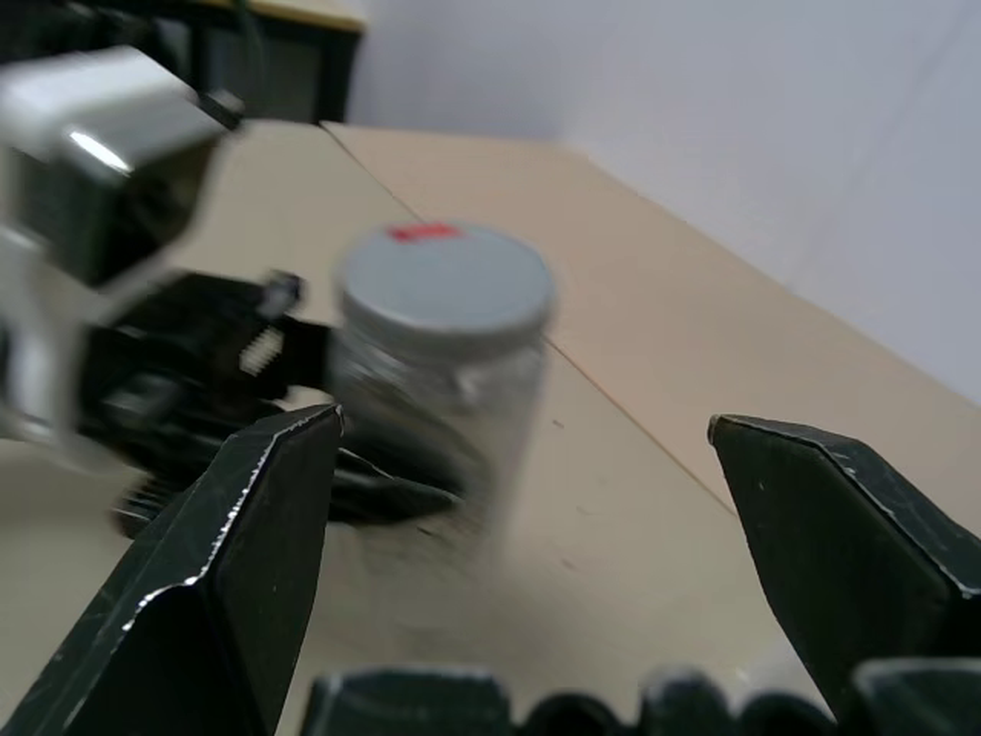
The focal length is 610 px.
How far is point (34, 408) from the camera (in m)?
0.15
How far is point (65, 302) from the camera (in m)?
0.14
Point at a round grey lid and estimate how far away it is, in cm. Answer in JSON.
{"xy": [457, 292], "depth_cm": 13.0}
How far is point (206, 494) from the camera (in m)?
0.07
